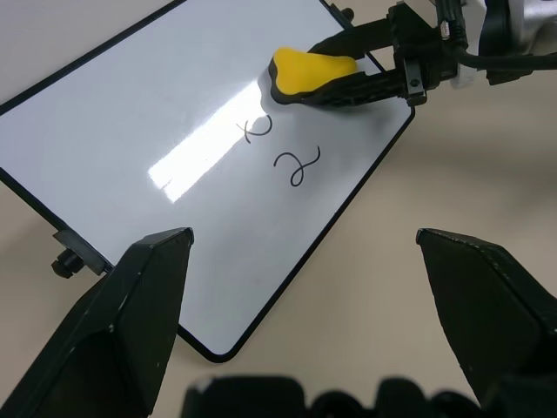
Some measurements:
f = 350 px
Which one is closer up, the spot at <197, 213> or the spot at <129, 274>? The spot at <129, 274>
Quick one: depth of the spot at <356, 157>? 27.0 cm
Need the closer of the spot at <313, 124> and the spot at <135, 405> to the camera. The spot at <135, 405>
